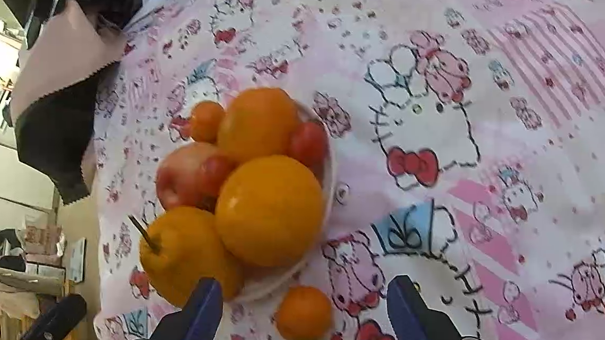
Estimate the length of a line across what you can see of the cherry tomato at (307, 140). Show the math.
Actual size ~ 3.1 cm
Endpoints: (293, 132), (327, 153)
Apparent size = sqrt((327 - 293)**2 + (153 - 132)**2) = 40 px
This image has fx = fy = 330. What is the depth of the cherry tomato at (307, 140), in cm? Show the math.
Depth = focal length * actual size / apparent size = 330 * 3.1 / 40 = 25.6 cm
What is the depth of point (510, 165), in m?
0.188
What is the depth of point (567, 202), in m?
0.158
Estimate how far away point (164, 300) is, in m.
0.328
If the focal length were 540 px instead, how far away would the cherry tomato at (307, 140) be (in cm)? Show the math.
Depth = focal length * actual size / apparent size = 540 * 3.1 / 40 = 41.9 cm
